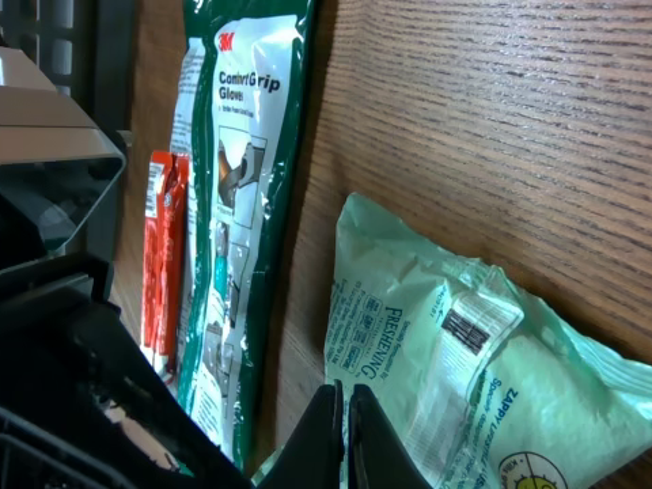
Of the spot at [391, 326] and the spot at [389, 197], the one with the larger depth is the spot at [389, 197].
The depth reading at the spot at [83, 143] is 10.7 centimeters.
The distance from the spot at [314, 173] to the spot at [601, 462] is 13.3 centimeters.
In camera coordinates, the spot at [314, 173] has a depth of 17.7 centimeters.
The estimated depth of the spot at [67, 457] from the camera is 11.2 centimeters.
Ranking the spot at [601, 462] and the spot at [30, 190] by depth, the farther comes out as the spot at [30, 190].
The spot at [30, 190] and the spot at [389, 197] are 9.7 centimeters apart.
